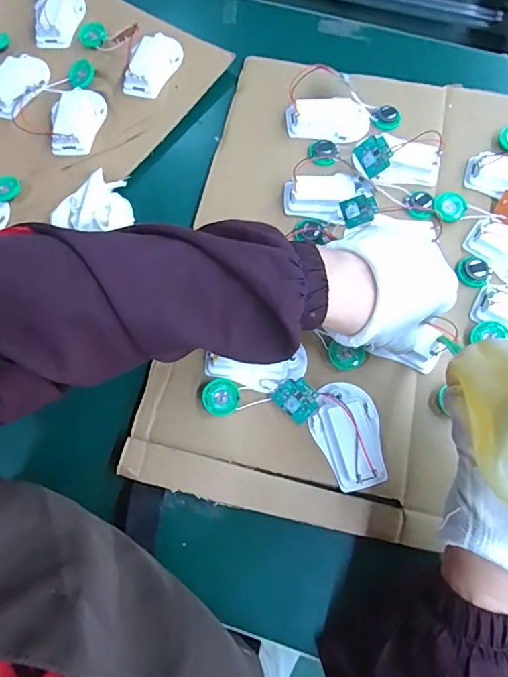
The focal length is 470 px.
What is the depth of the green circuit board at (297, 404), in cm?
36.3
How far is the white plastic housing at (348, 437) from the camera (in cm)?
35.5
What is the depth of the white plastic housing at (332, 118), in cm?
45.5
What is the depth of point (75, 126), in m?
0.45
